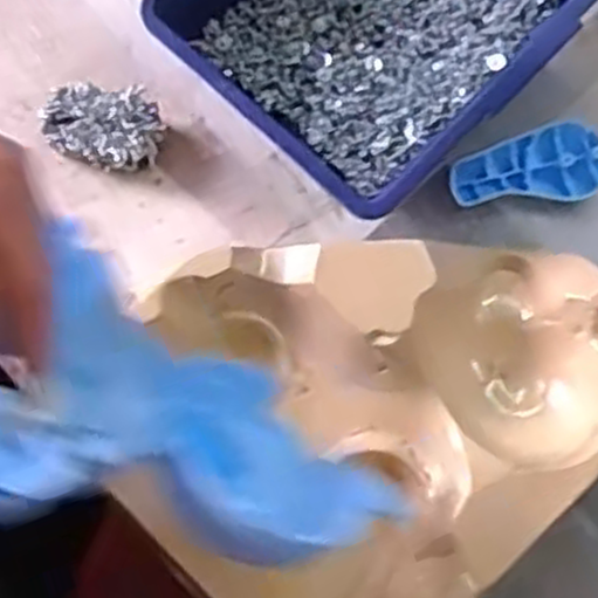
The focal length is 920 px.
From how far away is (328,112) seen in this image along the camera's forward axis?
0.415 meters

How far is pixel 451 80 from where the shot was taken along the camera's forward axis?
0.406 meters

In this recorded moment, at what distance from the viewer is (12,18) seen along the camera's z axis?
442 millimetres

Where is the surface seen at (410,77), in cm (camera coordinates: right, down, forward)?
(5.1, -10.2, 41.4)

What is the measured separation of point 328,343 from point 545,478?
92 mm

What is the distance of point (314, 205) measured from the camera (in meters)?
0.421

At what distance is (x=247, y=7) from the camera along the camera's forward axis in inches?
16.59

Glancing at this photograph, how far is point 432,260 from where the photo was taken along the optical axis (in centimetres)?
35.9

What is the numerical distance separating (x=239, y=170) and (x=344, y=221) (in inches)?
2.15

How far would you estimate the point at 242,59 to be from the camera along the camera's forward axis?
1.368 ft

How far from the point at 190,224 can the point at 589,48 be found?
0.208 meters

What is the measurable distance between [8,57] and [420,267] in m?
0.235

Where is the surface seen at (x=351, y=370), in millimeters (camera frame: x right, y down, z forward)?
(20, 27, 365)

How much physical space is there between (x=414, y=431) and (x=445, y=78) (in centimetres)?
15.7

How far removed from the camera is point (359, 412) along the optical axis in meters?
0.369

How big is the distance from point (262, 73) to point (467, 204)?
0.111 metres

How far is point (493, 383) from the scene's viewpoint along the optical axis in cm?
37.1

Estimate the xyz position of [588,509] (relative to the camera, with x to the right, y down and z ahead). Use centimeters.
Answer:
(11.4, 8.2, 37.7)
